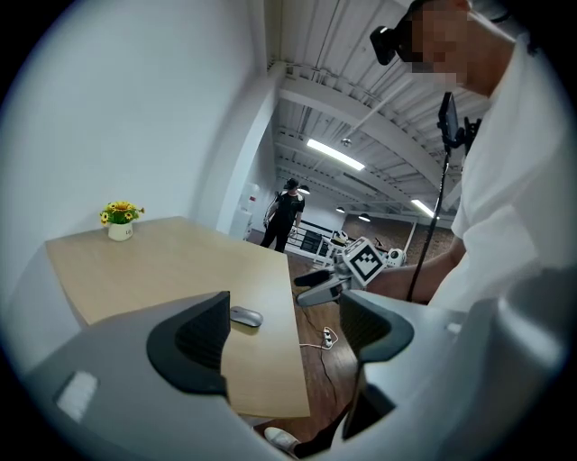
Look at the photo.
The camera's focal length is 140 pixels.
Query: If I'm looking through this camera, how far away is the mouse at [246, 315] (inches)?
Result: 14.3in.
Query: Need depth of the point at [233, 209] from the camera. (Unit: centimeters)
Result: 165.3cm.
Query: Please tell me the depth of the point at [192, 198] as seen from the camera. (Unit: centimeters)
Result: 109.7cm.
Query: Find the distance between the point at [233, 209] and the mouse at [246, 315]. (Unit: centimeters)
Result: 150.6cm.
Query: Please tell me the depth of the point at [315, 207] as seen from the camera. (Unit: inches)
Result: 178.0in.
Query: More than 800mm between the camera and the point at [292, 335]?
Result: No.
